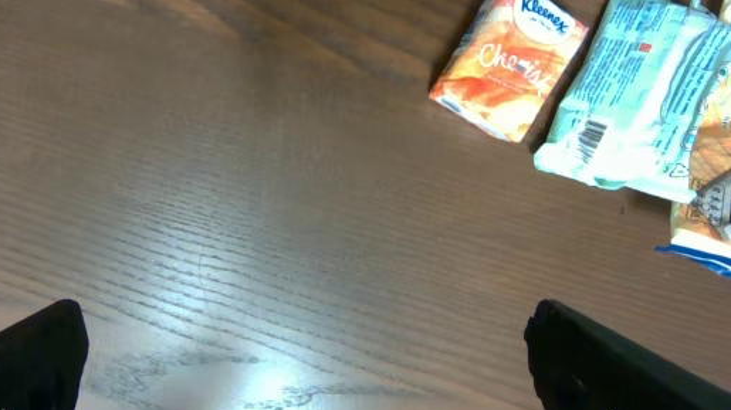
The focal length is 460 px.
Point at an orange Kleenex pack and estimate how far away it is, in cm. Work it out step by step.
Pixel: (524, 36)
Edge pixels: (465, 34), (552, 87)
Apparent size = √((552 - 465)² + (87 - 34)²) = 102 px
Physical size ≈ 5.4 cm
Distance from the camera = focal length · physical size / apparent size = 460 · 5.4 / 102 = 24.4 cm
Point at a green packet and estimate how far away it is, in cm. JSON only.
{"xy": [663, 51], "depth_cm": 24.0}
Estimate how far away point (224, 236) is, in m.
0.273
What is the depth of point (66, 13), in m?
0.256
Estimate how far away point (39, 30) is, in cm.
25.6
